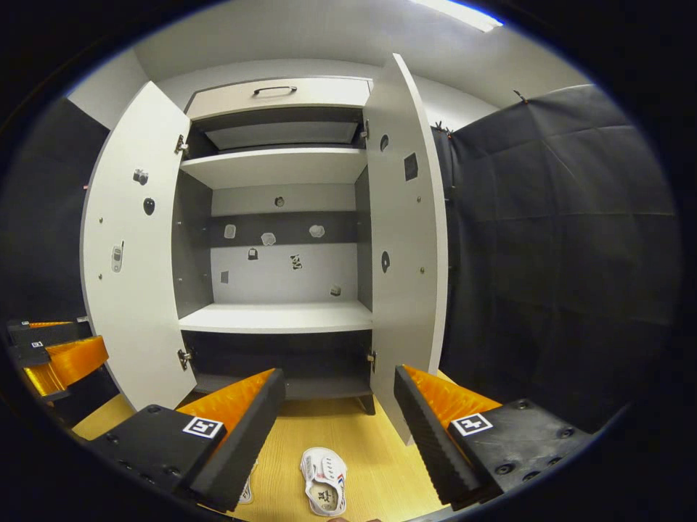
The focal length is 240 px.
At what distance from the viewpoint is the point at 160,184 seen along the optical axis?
0.353 m

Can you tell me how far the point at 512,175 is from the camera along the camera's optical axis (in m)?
0.785

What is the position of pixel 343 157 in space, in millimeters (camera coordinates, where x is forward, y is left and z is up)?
(538, 9, 300)

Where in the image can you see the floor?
(378,464)

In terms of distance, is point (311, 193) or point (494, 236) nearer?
point (311, 193)

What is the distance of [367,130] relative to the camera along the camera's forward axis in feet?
1.575

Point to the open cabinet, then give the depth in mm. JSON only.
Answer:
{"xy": [276, 317], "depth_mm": 536}

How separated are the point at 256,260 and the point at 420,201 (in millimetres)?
593

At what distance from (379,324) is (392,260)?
160mm

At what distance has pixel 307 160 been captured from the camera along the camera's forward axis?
54.5cm

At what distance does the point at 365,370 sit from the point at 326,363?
12.5cm

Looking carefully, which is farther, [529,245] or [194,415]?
[529,245]

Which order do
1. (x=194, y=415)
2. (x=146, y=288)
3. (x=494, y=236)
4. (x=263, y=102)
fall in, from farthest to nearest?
(x=494, y=236) > (x=263, y=102) > (x=146, y=288) > (x=194, y=415)

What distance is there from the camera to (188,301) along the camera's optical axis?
0.506m

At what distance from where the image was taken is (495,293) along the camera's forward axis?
0.876 m

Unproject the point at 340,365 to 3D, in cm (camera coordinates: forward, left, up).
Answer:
(61.4, 2.1, -34.7)

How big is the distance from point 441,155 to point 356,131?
2.582 ft

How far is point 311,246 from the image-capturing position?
0.742 meters

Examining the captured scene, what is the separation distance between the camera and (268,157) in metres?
0.500
